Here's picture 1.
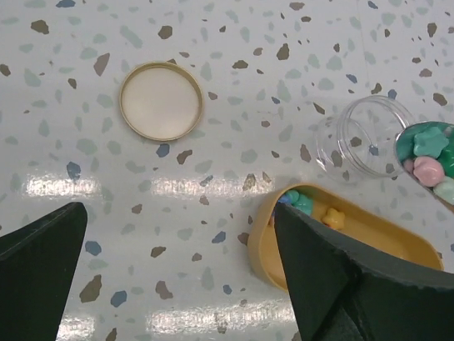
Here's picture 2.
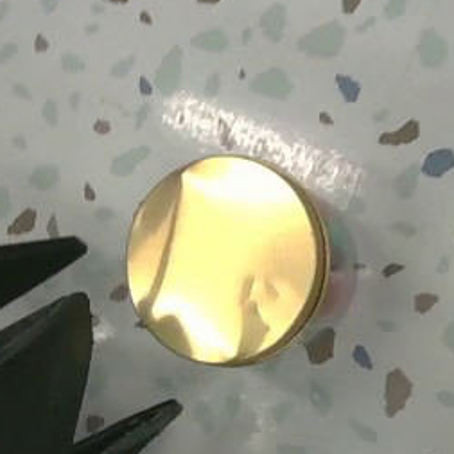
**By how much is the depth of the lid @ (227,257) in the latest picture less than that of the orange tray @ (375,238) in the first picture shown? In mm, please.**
78 millimeters

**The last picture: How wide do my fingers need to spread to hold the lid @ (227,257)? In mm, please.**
83 millimeters

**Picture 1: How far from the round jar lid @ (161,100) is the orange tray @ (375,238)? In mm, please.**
273 millimeters

